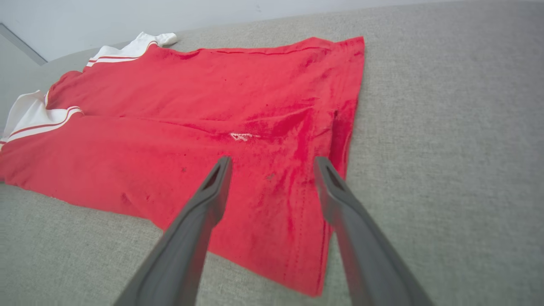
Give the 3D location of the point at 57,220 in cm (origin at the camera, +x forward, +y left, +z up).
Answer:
(18.2, 19.9, -6.4)

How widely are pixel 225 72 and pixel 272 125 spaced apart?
11.3cm

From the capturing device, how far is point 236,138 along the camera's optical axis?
6.58 inches

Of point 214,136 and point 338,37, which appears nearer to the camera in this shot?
point 214,136

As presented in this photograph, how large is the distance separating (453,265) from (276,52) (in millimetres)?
230

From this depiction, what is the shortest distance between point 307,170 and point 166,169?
4.55 inches

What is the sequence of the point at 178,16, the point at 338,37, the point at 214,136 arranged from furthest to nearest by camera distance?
the point at 178,16 → the point at 338,37 → the point at 214,136

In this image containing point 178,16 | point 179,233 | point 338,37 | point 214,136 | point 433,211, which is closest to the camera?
point 179,233

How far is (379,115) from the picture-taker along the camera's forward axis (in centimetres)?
16.1

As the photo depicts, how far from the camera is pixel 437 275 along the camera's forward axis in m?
0.106

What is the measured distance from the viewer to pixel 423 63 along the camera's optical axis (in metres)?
0.182

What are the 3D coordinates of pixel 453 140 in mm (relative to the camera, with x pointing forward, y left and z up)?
(140, -125, 8)

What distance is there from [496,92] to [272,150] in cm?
17.8

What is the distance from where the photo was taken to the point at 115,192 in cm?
17.0

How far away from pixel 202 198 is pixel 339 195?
0.176 ft

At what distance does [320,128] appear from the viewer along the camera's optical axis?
0.147 meters

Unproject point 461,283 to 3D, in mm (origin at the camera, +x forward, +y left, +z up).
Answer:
(102, -98, -69)

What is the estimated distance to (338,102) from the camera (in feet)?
0.552

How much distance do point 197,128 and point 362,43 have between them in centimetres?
17.7

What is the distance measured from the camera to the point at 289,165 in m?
0.146

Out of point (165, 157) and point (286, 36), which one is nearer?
point (165, 157)

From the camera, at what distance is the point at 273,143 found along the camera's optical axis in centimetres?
15.8
